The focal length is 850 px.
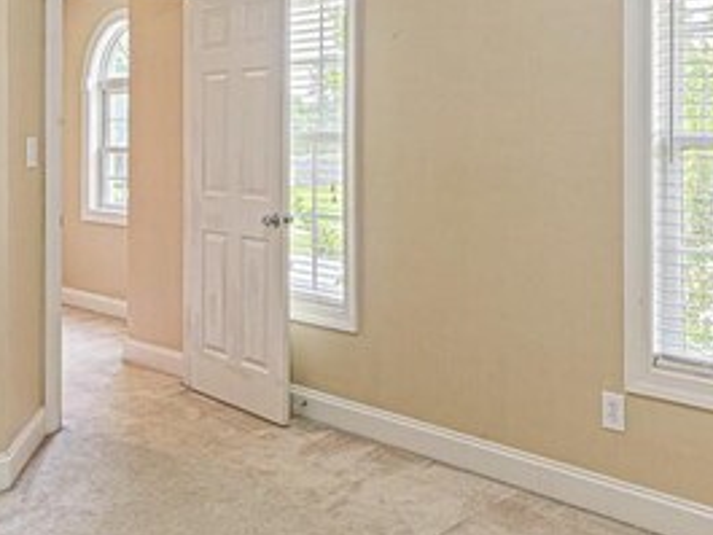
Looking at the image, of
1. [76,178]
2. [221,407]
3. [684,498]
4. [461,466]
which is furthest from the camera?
[76,178]

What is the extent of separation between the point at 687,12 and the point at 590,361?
4.03ft

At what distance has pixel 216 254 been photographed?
4212 millimetres

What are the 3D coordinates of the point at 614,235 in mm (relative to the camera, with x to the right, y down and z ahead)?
(880, -120, 2931)

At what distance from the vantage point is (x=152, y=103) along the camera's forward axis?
4.72m

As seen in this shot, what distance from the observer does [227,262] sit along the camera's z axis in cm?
415

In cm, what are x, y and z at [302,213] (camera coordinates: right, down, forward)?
(-26, -27, 403)

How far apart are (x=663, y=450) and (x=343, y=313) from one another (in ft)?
4.93

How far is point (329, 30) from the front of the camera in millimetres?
3823

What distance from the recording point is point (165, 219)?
15.5 feet

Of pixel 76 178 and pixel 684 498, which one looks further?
pixel 76 178

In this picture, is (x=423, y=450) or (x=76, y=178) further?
(x=76, y=178)

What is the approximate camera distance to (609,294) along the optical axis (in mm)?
2976

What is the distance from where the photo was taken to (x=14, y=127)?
3.20m

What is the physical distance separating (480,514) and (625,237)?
42.6 inches

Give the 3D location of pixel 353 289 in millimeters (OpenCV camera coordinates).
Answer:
(-15, 84, 3819)

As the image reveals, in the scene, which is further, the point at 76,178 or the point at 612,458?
the point at 76,178

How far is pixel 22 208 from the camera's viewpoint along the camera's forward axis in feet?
11.0

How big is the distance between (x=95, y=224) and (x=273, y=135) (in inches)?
121

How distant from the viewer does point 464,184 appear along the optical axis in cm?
337

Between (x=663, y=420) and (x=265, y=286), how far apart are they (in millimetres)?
1822

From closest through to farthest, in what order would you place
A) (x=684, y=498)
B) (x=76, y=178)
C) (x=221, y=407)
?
(x=684, y=498)
(x=221, y=407)
(x=76, y=178)

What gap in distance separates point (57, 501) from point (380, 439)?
134cm
